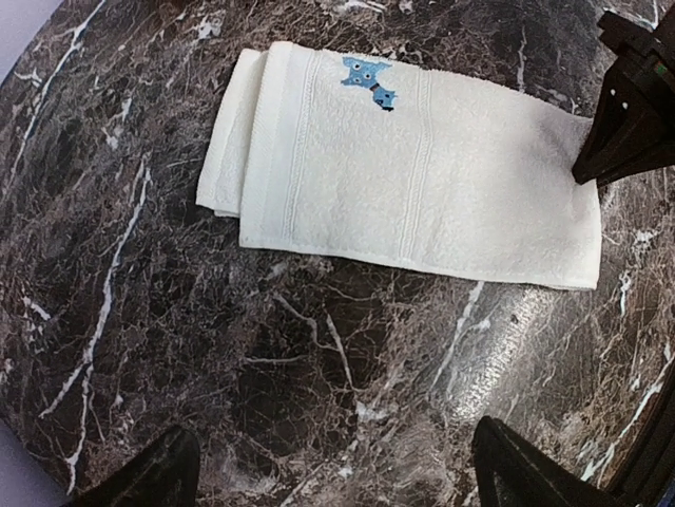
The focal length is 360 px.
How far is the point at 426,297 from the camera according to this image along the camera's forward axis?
0.679 feet

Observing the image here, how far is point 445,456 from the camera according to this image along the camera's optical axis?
0.636ft

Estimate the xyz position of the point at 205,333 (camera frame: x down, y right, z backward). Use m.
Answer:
(0.049, -0.077, -0.214)

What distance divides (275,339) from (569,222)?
19.7 centimetres

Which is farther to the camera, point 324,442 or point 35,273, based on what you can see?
point 35,273

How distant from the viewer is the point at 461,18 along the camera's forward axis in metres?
0.229

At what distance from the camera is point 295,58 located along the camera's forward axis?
7.93 inches

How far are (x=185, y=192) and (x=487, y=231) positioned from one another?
0.193m

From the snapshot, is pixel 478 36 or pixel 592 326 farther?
pixel 478 36

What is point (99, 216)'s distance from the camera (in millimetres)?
229

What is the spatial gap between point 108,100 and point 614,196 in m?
0.401

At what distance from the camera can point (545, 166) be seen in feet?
0.648

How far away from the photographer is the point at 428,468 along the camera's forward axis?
0.635ft

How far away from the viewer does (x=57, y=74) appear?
25.3 centimetres

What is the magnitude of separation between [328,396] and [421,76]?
205mm

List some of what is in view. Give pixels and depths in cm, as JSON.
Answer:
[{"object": "towel", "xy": [411, 170], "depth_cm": 20.0}]

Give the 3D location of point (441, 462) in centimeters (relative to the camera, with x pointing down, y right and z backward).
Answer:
(12.9, 7.1, -19.4)
